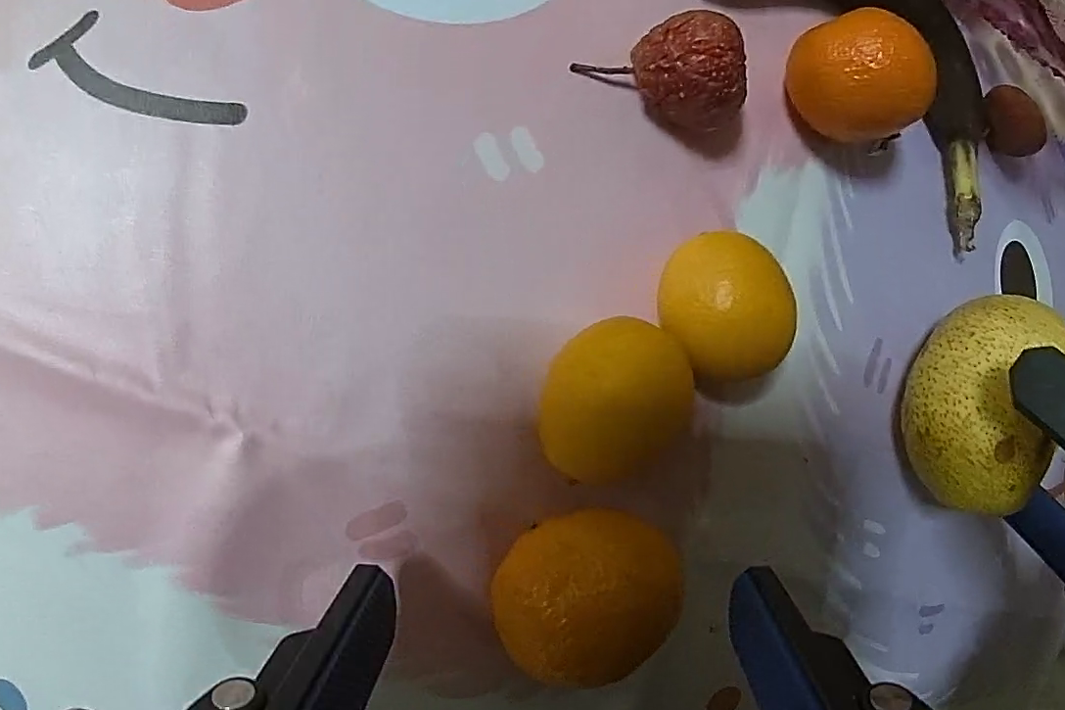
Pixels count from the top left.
Would you say the orange is wider than 50 millimetres?
[1] Yes [2] No

2

Camera-to-orange range?
[1] 78 millimetres [2] 110 millimetres

2

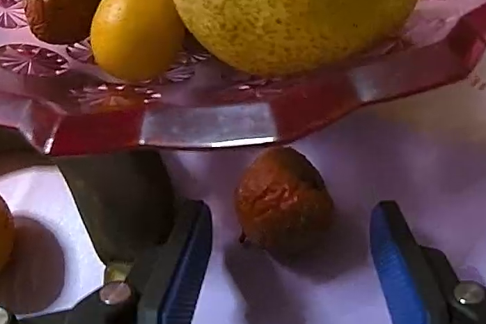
Camera-to-shrivelled red fruit range?
[1] 171 millimetres [2] 112 millimetres

2

